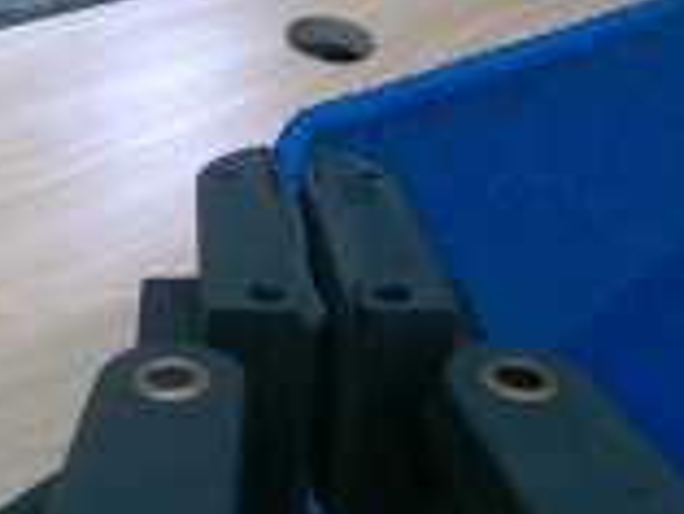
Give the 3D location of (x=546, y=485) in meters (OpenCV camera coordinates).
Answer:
(0.012, 0.014, 0.063)

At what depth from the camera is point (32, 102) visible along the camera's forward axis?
0.42 meters

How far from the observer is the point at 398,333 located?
0.264 feet

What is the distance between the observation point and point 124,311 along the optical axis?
34.4cm

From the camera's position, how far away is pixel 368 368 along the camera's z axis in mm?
81

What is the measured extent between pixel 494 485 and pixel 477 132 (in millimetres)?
88

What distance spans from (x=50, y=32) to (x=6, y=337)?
0.21 m

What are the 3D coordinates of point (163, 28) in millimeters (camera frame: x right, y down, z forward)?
(-96, -122, 491)

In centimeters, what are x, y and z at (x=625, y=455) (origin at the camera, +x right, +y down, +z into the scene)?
(1.8, 1.3, 6.6)

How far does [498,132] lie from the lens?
0.15 m

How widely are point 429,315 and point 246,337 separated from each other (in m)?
0.01

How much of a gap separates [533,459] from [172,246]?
32.0 centimetres

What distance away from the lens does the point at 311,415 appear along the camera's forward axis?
84 mm

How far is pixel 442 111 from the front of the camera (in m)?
0.14

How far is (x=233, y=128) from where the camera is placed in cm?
43.7

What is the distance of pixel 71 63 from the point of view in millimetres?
454
